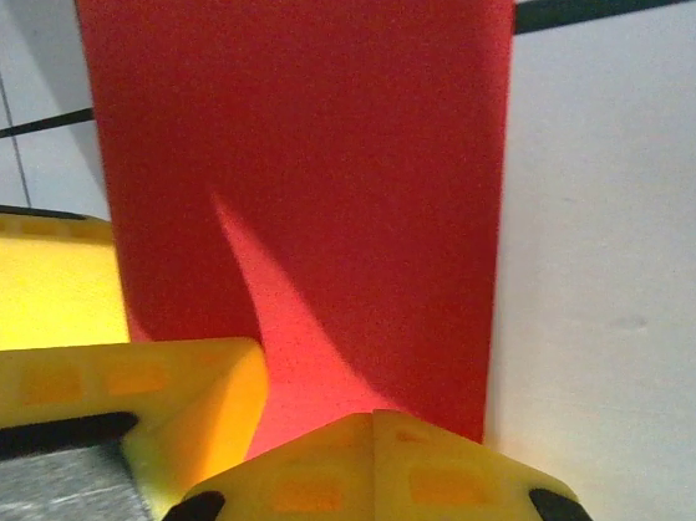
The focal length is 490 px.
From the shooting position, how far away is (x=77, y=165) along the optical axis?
182mm

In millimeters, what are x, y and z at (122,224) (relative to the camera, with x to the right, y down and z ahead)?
(-58, -9, 127)

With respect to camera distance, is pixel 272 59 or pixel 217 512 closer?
pixel 217 512

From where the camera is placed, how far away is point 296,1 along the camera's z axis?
0.09m

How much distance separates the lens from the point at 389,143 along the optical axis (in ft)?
0.27

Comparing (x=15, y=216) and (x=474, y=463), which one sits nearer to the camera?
(x=474, y=463)

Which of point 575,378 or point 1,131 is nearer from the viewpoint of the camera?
point 575,378

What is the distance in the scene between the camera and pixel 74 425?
6.7cm

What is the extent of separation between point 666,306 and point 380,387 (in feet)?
0.17

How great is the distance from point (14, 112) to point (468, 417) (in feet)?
0.77

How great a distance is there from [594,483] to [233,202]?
8.4 centimetres

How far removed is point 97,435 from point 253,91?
0.07m

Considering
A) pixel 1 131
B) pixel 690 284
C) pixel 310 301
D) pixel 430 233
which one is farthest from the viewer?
pixel 1 131

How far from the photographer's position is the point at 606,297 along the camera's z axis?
64mm

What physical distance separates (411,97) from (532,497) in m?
0.06

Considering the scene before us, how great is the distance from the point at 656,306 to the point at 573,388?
1.7 cm

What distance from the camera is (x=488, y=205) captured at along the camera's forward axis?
0.07 m

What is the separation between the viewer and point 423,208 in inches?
3.17

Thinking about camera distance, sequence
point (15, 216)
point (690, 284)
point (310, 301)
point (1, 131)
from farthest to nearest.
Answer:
point (1, 131) → point (15, 216) → point (310, 301) → point (690, 284)

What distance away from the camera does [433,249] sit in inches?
3.19

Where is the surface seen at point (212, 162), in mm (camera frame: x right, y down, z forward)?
(-29, -21, 107)

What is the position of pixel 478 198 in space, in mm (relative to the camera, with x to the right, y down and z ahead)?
(20, -9, 74)

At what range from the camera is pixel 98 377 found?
0.08m
